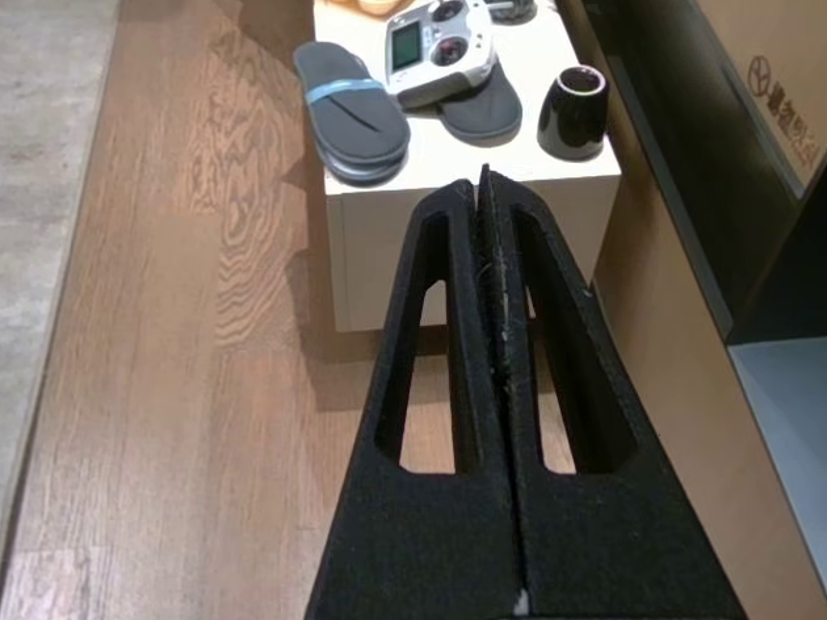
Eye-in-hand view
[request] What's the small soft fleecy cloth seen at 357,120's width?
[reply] It's about 0.112 m across.
